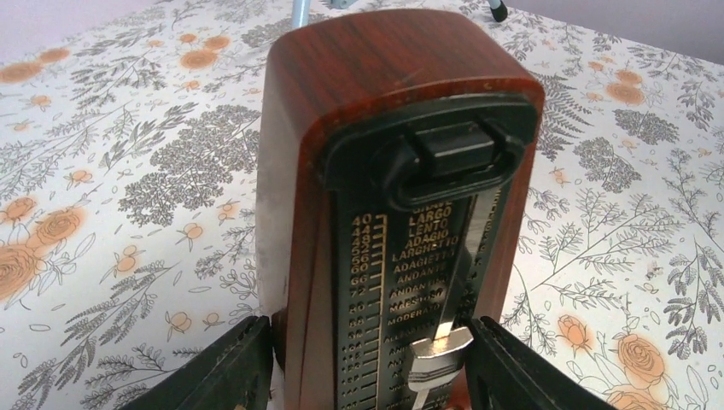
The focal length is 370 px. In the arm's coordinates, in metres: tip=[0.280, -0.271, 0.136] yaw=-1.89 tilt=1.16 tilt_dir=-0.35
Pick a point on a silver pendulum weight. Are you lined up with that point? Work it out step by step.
Silver pendulum weight: pixel (440, 354)
Spot straight below the gripper: (370, 337)
Gap right in the image ≈ 0.016 m
Gap up in the image ≈ -0.006 m
Image right, in the arm's axes = (cos(yaw), sin(yaw)) = (cos(-1.89), sin(-1.89)) = (-0.314, -0.949)
Image up, in the arm's axes = (-sin(yaw), cos(yaw)) = (0.949, -0.314)
Move = gap right · image right + gap up · image up = 0.016 · (-0.314, -0.949) + (-0.006) · (0.949, -0.314) = (-0.011, -0.013) m
New position = tip + move = (0.280, -0.271) + (-0.011, -0.013) = (0.269, -0.284) m
Length of the move = √((-0.011)² + (-0.013)²) = 0.017 m
Lined up (within 0.02 m)? 0.017 < 0.02, so yes
